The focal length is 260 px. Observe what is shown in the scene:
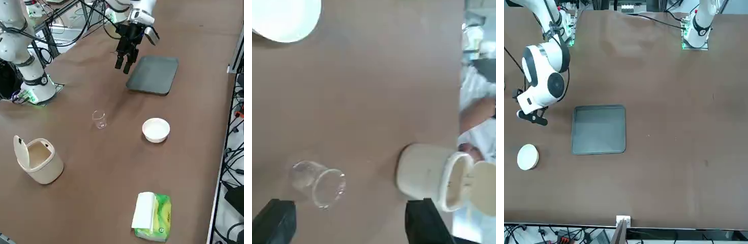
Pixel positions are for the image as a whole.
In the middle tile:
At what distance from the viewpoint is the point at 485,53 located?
1.335 meters

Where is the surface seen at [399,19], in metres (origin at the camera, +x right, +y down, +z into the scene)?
(0.054, -0.220, 0.552)

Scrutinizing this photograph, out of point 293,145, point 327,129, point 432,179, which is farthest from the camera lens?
point 432,179

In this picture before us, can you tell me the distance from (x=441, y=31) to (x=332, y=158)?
0.448 metres

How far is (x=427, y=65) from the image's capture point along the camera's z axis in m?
0.656

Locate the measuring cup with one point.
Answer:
[319,184]

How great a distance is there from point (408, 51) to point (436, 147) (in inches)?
9.00

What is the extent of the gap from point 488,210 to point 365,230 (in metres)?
0.269

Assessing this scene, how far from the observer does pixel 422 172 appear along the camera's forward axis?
564 mm

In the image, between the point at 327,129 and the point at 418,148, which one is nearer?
the point at 327,129

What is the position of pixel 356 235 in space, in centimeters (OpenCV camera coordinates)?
(-3.7, 24.4, 55.1)

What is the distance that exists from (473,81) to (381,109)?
85.0 cm

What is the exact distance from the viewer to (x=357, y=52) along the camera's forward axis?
1.570ft

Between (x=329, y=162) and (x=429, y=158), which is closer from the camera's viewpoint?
(x=329, y=162)

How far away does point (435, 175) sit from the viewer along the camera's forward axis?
542mm

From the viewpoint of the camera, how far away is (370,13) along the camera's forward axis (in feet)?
1.599

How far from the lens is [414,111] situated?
64.1 centimetres

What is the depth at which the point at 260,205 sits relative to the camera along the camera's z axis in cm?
38.1
